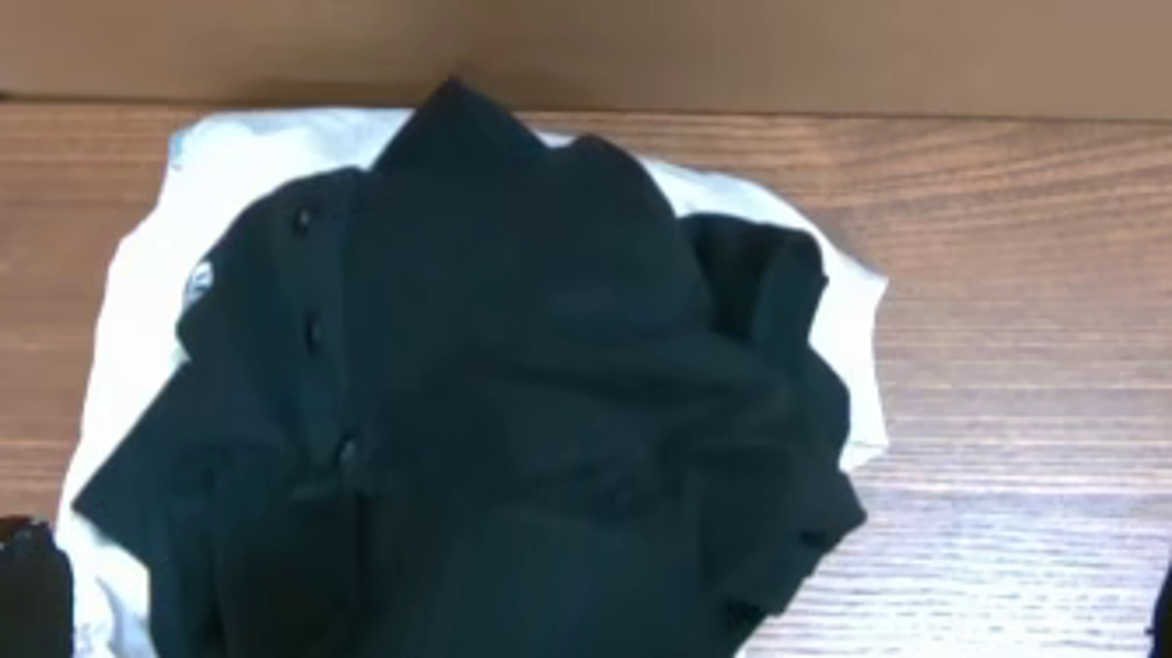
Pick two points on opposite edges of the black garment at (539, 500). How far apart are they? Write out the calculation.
Real span ≈ 20.0 cm
Edges: (171, 378), (795, 586)
Apparent span = √((795 − 171)² + (586 − 378)²) = 658 px
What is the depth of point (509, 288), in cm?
34.2
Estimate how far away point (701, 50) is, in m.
0.45
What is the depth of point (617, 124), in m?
0.52
